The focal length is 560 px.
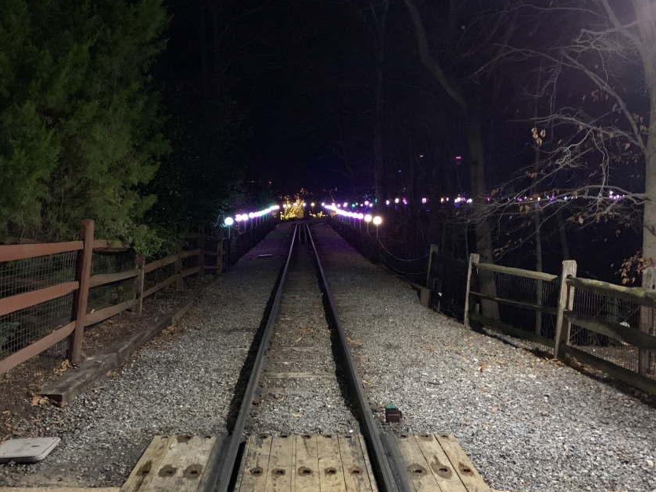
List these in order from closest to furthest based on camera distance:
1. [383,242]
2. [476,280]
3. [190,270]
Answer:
[476,280], [190,270], [383,242]

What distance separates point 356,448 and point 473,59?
14.7 m

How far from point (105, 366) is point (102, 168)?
278cm

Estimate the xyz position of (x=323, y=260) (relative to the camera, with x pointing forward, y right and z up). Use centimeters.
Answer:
(2339, -21, -59)

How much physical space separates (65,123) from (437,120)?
2202 centimetres

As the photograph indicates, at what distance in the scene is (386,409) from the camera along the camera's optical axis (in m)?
5.34

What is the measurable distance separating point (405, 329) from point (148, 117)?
5685mm

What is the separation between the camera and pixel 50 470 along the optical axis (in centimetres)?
415

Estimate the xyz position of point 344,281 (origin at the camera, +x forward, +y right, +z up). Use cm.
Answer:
(1628, 47, -103)

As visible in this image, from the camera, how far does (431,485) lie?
12.8ft

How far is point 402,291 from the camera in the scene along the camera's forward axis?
14371mm

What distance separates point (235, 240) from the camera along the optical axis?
23.0 meters

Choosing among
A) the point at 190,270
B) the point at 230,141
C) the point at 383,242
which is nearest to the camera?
the point at 190,270

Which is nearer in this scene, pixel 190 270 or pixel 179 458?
pixel 179 458

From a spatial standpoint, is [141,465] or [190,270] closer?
[141,465]

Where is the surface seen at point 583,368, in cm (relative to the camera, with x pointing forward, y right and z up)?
(737, 329, -158)

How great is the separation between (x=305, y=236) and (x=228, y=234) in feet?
75.0

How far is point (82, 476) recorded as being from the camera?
4.06m

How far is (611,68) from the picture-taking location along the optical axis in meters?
11.5

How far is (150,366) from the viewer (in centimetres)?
714

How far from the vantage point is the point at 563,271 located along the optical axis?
778 centimetres

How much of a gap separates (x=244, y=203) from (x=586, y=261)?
1886 centimetres

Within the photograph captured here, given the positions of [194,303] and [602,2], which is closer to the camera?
[602,2]
